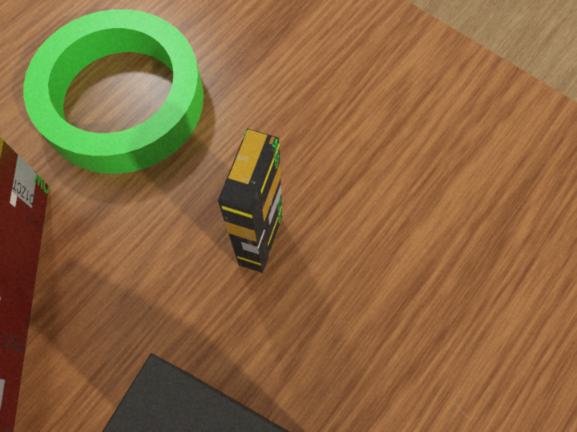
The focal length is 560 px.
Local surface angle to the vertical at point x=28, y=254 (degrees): 0
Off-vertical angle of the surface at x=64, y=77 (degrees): 0
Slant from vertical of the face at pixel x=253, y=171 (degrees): 90
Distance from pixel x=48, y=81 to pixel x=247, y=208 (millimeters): 188
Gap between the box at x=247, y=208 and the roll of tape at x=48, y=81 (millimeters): 67
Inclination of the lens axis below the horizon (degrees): 69
